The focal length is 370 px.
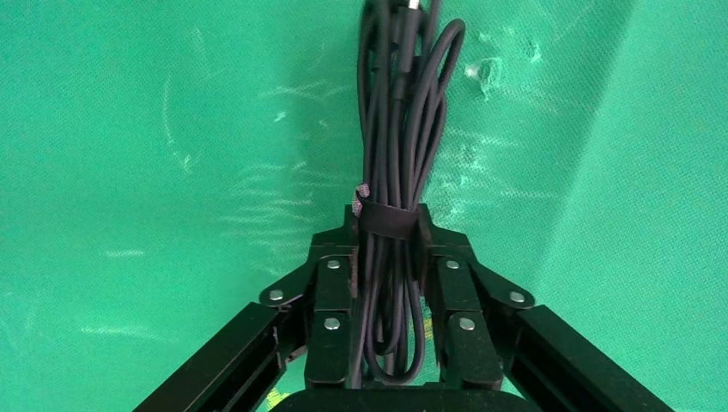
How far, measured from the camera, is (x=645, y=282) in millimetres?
165

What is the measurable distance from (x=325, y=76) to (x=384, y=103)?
0.032 m

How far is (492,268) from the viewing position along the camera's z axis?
0.544 feet

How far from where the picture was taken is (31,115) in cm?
15.8

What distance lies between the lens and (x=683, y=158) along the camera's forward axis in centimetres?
15.3

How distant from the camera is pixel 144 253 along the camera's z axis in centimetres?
16.9

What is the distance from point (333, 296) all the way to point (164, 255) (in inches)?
4.14

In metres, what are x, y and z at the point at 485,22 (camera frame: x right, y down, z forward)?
(0.047, -0.074, 0.145)

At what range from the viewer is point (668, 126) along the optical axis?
151 millimetres

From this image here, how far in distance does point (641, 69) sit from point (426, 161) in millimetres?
94

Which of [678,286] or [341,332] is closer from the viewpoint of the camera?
[341,332]

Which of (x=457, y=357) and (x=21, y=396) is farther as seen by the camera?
(x=21, y=396)

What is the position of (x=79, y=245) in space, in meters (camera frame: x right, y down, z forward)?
(-0.131, 0.016, 0.170)

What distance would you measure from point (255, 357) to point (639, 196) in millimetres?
163

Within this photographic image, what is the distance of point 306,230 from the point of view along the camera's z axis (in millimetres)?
164

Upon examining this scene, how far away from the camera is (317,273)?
12.0cm

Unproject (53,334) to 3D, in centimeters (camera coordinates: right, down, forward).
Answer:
(-15.2, 6.0, 18.0)

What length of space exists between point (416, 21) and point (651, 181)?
11.8 cm

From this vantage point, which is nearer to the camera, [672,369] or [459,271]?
[459,271]

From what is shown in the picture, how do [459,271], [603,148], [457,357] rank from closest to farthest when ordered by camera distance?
1. [457,357]
2. [459,271]
3. [603,148]

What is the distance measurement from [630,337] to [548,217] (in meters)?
0.072

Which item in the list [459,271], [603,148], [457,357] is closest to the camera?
[457,357]

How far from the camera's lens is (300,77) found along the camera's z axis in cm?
15.1
